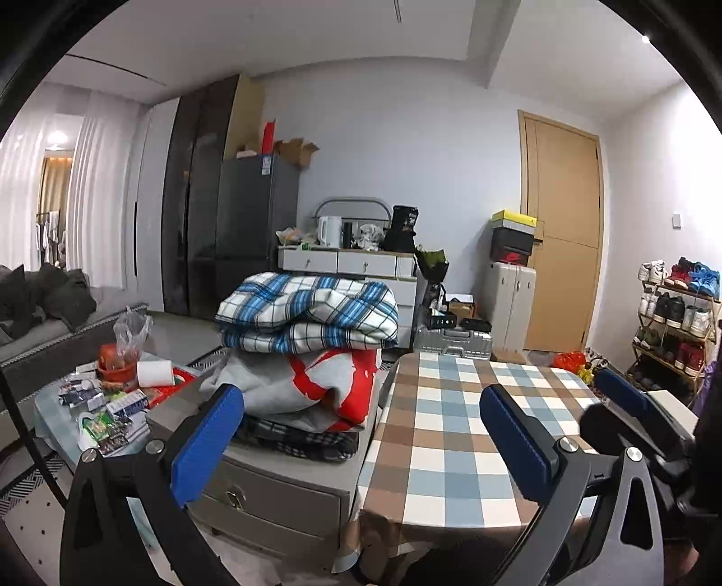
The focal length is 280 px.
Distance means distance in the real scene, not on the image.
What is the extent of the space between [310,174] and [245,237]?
29.18 inches

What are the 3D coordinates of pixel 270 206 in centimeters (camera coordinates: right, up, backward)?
(-56.8, 64.5, -160.6)

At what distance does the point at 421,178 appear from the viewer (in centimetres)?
183.2

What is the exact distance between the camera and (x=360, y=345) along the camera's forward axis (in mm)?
296

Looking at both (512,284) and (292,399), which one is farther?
(512,284)

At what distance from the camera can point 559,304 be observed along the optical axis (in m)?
1.84

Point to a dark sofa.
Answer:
(40, 316)

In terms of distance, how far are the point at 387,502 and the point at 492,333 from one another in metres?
1.57

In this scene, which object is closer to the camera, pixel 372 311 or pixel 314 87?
pixel 372 311

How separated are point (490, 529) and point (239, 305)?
41.9 cm

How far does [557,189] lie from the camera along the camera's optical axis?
5.344ft

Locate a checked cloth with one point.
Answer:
(474,428)

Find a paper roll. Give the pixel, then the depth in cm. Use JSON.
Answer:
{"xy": [153, 374], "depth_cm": 49.5}

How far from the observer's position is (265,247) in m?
1.66

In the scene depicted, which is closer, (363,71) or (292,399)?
(292,399)

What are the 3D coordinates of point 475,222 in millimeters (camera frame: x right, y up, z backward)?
(841, 632, -1842)

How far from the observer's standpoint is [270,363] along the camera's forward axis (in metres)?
0.30

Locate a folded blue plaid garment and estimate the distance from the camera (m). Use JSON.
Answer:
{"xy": [311, 316], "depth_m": 0.300}

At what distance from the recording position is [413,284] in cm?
164.4

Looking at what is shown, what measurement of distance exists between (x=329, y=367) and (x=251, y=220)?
5.362 feet

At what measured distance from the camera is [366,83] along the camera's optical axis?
66.33 inches

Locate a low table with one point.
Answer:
(54, 419)
